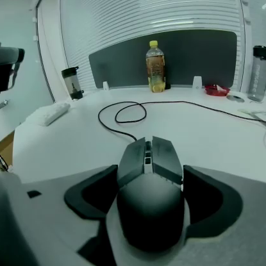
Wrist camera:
**Question:** Estimate the real-world distance between the point at column 127, row 92 and the dark grey computer mouse at column 151, row 195.
**Answer:** 46.3 cm

**Question:** If I'm looking through this camera, how far away is the point at column 204, row 100?
**Answer:** 24.5 cm

**Question:** Give me the range from the camera to the dark grey computer mouse at column 151, row 195.
**Answer:** 8.1 cm

**Question:** Please compute the straight-line distance between the point at column 168, row 77 and the point at column 219, row 67.
**Answer:** 23.2 cm

**Question:** How far off is the point at column 173, row 172 from whoever took this picture?
**Answer:** 9.0 cm

**Question:** Depth to the point at column 194, row 125, please.
**Answer:** 16.8 cm

**Question:** Along the viewing direction, how far away is the point at column 127, row 92?
**Answer:** 45.9 cm

